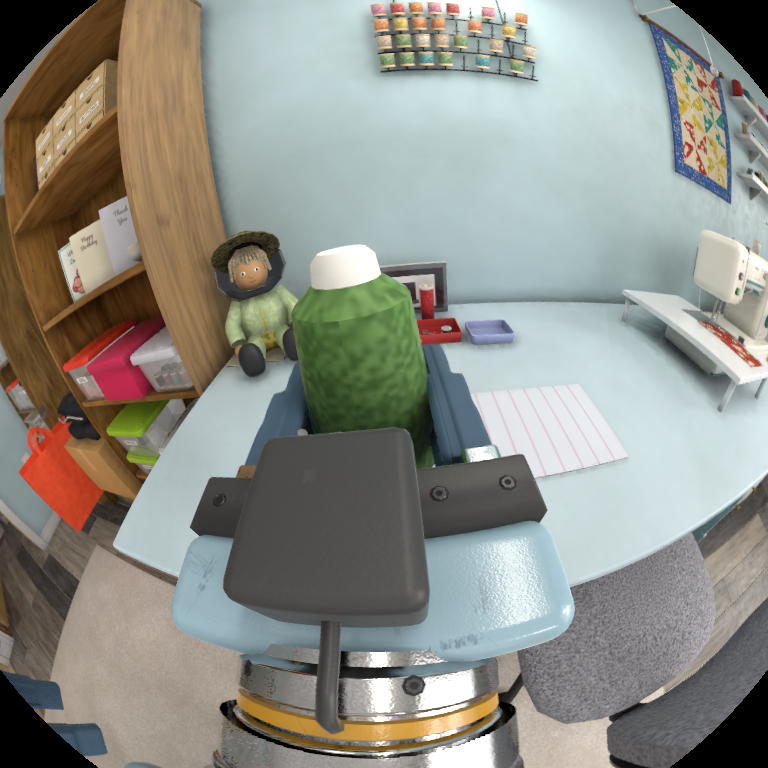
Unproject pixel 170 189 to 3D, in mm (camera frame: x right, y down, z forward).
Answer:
(-431, -393, 374)

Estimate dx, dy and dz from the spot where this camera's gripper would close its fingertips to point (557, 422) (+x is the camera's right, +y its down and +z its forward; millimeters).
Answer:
(241, 58, 180)

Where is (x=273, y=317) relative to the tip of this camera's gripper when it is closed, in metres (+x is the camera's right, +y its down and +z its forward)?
(-0.233, -0.139, 0.428)

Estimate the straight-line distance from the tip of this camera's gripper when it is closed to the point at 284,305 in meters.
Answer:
0.523

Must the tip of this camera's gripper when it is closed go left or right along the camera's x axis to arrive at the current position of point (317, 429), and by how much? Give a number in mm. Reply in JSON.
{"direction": "left", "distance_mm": 21}

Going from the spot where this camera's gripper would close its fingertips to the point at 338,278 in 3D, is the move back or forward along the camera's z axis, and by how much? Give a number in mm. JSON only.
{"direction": "back", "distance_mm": 68}

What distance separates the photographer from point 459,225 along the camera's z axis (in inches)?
23.94

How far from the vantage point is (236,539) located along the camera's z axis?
38 millimetres

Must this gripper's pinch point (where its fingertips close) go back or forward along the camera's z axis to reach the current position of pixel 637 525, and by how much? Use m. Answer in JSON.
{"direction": "forward", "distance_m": 0.039}

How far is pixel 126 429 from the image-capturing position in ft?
2.135

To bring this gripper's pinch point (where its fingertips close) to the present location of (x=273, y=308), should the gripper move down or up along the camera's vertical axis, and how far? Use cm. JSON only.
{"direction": "up", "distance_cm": 15.8}

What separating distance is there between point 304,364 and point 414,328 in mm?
43

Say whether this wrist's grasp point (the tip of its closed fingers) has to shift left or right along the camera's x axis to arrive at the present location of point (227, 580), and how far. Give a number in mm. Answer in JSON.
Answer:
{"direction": "left", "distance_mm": 16}

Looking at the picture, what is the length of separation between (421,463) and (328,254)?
95mm

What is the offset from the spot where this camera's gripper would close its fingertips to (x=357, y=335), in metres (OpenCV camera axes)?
(-0.001, -0.010, -0.067)

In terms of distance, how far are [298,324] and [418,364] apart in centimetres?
4.7

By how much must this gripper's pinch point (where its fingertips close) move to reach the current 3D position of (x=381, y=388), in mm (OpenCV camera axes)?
(7, 7, -57)

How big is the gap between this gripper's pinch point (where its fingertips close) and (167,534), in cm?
34.0

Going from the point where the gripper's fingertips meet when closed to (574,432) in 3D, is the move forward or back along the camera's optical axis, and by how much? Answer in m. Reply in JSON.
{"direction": "forward", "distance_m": 0.160}

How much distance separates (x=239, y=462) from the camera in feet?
1.153
